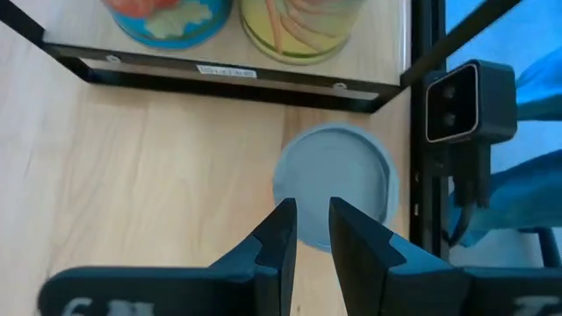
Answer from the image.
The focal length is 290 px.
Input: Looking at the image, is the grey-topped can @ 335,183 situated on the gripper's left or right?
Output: right
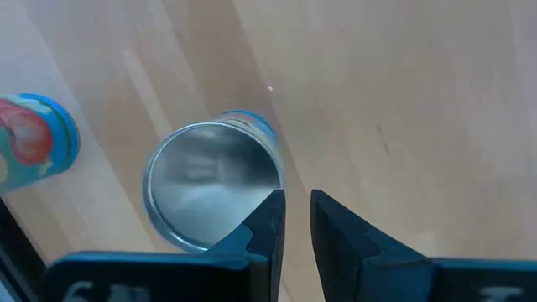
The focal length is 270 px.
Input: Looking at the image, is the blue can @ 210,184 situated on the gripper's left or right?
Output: left
